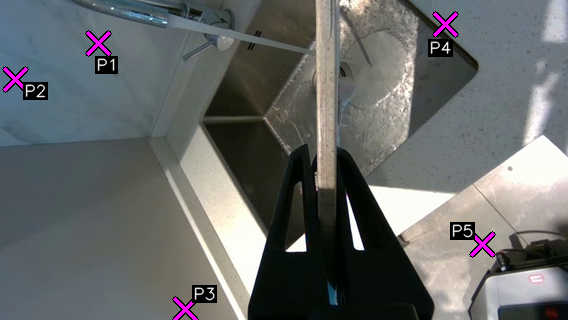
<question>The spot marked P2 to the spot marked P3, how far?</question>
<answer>About 23.2 in, straight-line.</answer>
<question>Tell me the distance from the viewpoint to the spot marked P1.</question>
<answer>Looks like 24.4 in.</answer>
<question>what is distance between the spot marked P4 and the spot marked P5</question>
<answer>Approximately 38.4 in.</answer>
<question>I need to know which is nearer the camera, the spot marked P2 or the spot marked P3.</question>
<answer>Closer: the spot marked P2</answer>
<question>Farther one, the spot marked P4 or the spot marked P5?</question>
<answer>My answer is the spot marked P5.</answer>
